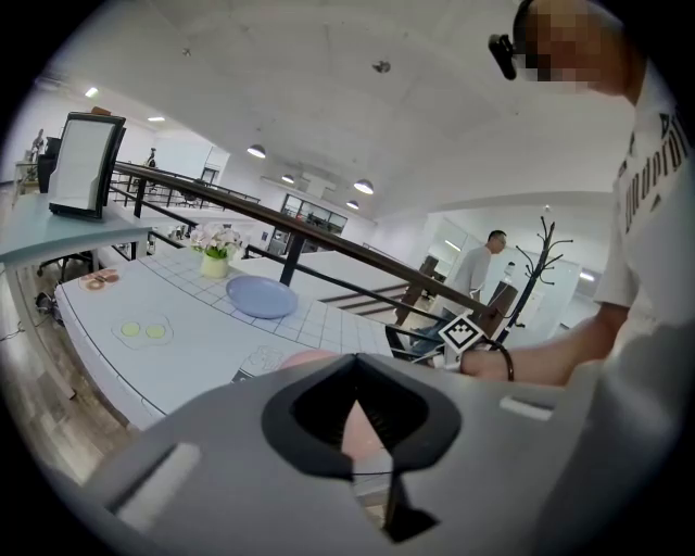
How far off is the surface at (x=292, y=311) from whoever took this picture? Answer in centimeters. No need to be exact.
56
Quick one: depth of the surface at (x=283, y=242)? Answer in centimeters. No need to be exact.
704
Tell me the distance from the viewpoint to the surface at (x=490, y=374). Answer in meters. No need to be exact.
0.20
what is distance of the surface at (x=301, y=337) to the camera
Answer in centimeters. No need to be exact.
46
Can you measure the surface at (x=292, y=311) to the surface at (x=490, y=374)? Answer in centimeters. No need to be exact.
57
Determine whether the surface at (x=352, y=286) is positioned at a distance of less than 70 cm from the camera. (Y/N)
N.
